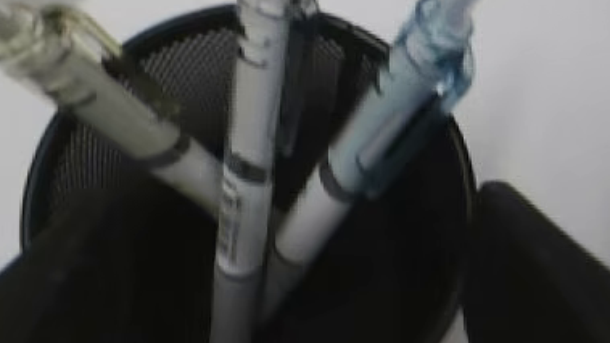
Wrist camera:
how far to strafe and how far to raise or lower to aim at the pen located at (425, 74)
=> The sideways and vertical offset from the gripper's axis to the pen located at (425, 74) is 1 inch right and 1 inch up.
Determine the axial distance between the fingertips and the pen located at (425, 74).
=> The forward offset of the pen located at (425, 74) from the gripper's fingertips along the approach axis is 1 inch.
